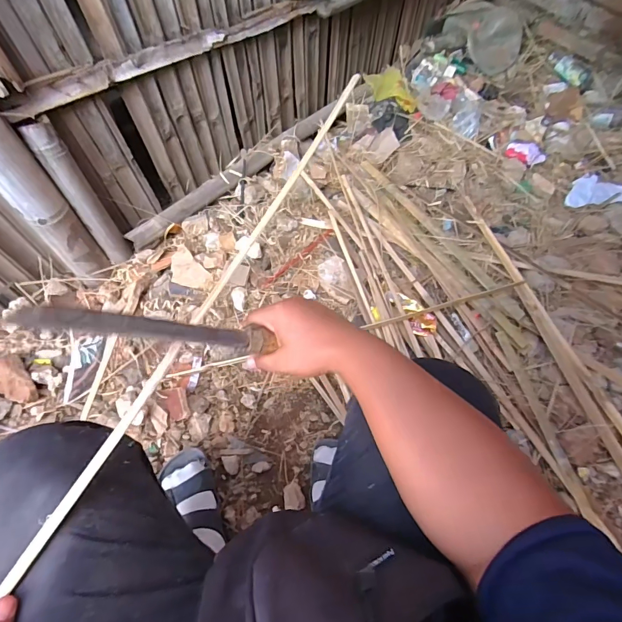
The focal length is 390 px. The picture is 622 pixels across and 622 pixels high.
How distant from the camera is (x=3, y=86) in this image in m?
0.555

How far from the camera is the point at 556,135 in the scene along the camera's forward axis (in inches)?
46.28

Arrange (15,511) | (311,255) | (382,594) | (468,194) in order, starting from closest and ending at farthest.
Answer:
(382,594)
(15,511)
(311,255)
(468,194)

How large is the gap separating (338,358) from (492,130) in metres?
1.073

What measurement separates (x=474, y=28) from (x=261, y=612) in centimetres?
164.1

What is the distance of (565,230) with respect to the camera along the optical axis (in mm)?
1011

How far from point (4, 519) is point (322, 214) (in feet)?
2.785

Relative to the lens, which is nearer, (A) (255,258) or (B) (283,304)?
(B) (283,304)

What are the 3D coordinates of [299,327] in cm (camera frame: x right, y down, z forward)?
(-1.2, 1.6, 40.2)

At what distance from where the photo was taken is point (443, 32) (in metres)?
1.303

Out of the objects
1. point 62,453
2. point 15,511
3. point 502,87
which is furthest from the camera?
point 502,87

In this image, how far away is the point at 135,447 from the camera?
0.440m

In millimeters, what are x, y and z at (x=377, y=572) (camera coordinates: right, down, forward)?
(50, 197, 296)

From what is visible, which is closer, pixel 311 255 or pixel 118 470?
pixel 118 470

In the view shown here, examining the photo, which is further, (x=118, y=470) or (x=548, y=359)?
(x=548, y=359)

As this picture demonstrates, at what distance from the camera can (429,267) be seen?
93.4cm

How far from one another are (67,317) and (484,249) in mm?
902

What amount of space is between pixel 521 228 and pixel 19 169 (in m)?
1.059

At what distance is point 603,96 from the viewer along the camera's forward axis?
1.187m

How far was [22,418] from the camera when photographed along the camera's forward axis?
74.1 cm

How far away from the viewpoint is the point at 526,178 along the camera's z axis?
42.22 inches

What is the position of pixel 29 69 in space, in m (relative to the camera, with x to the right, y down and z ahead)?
(-0.432, -0.371, 0.602)

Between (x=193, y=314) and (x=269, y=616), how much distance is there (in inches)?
25.82
